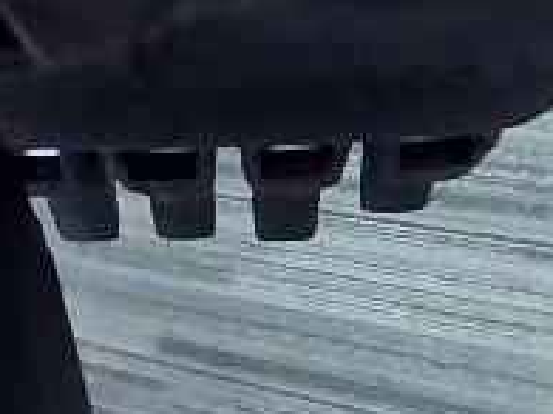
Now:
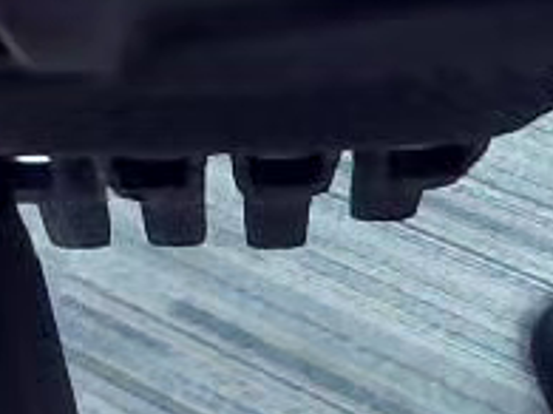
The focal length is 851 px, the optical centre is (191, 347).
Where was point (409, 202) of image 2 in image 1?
on the gripper
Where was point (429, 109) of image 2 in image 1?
on the gripper
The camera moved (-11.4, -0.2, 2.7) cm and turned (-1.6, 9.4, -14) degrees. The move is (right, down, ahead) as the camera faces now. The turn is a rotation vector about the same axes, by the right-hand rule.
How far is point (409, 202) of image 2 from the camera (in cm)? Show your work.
Match in image 1: it moves with the camera, so can't triangulate
Depth by eye ≈ 12.5 cm
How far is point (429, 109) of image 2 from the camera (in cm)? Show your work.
Match in image 1: it moves with the camera, so can't triangulate
Depth by eye ≈ 6.7 cm
